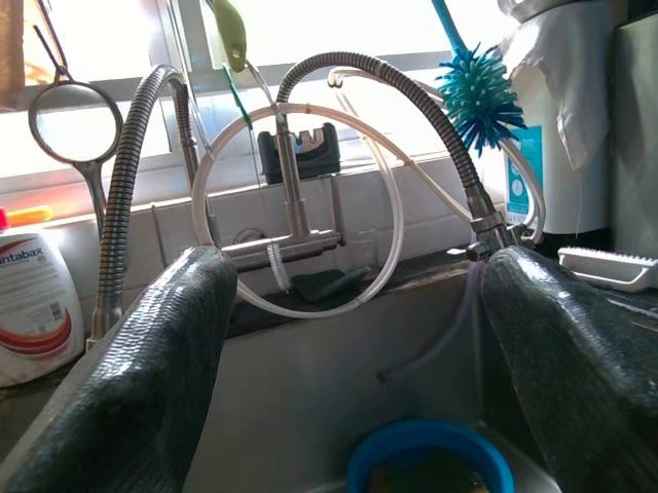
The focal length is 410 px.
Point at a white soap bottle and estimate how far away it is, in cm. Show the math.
Position in the image: (31, 309)
Edges: (42, 232), (42, 375)
Apparent size = 375 - 232 = 143 px
Physical size ≈ 12.8 cm
Depth = focal length × physical size / apparent size = 410 × 12.8 / 143 = 36.7 cm
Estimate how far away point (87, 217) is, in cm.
41.7
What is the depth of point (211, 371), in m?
0.08
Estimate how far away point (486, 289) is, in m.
0.10
